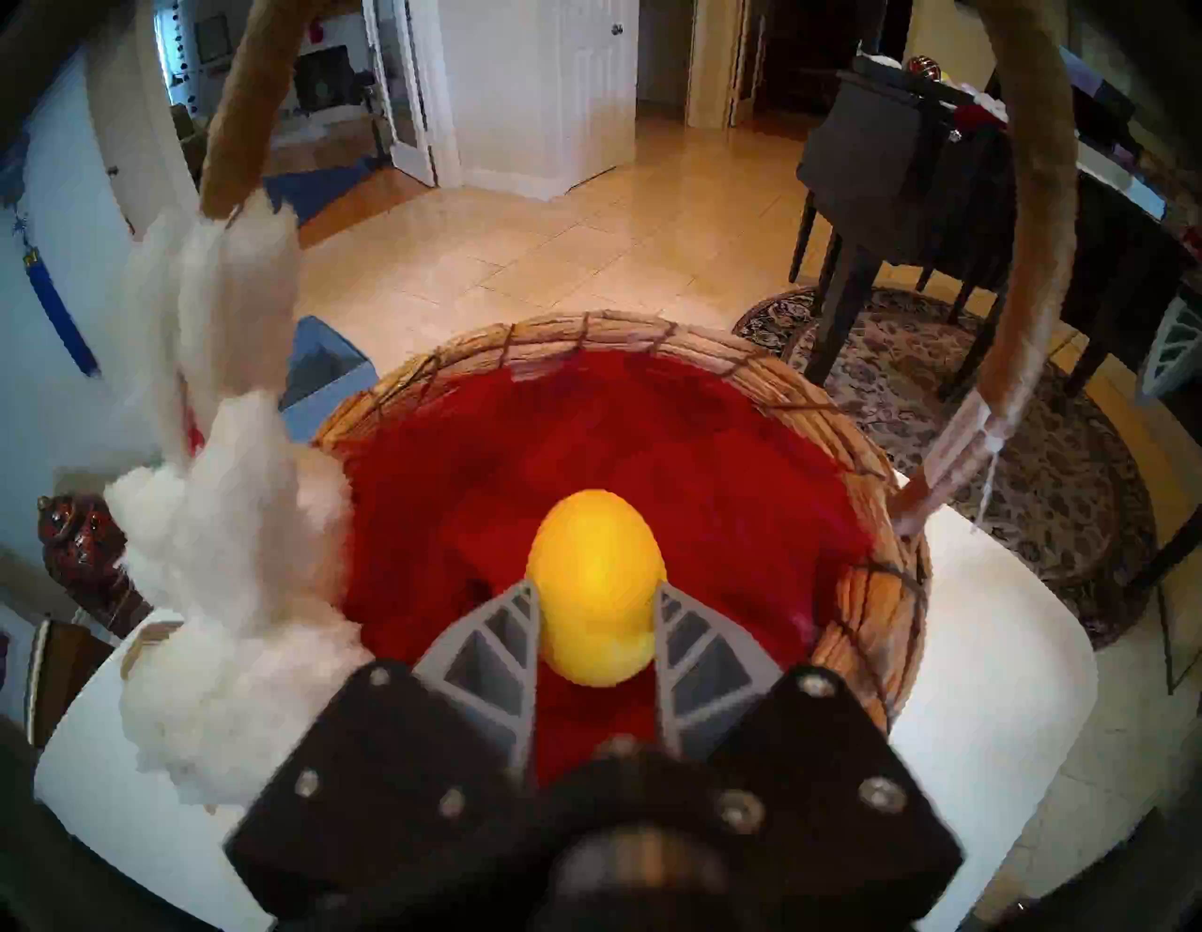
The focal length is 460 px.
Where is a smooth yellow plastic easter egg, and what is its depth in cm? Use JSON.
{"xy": [596, 579], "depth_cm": 11.8}
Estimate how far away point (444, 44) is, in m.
2.220
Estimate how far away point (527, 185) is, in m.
2.689
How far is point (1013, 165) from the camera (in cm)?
56.9
